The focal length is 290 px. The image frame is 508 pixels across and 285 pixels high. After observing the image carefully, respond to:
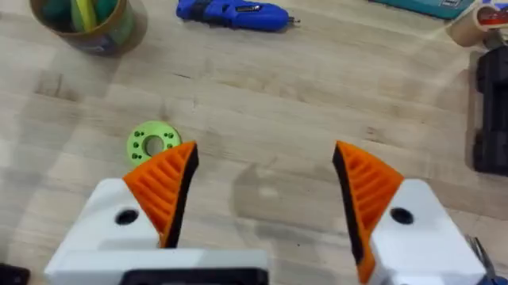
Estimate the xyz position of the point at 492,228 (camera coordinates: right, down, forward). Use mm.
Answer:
(467, 179, 575)

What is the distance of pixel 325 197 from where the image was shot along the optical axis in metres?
0.562

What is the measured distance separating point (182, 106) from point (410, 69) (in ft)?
1.589

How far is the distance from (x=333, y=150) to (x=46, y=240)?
555mm

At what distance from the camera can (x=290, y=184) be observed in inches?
22.09

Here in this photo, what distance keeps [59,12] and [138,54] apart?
0.142 metres

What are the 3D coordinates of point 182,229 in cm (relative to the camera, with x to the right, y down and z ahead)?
(-13.8, 16.8, 53.6)

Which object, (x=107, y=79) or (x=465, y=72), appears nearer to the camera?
(x=107, y=79)

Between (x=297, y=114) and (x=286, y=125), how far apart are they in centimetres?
3.1

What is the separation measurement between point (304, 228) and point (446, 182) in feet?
1.000

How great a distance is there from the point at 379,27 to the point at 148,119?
20.50 inches

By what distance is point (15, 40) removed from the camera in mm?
571

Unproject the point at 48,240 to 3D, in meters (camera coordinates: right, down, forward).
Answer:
(-0.374, 0.183, 0.520)

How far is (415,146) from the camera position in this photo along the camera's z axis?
59.1cm

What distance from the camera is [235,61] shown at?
592mm

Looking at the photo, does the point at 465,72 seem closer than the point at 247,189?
No

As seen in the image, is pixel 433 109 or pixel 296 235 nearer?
pixel 296 235

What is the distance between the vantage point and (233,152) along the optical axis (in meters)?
0.563

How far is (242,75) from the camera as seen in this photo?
0.588m

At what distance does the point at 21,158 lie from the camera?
539mm

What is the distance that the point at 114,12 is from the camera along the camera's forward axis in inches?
19.07
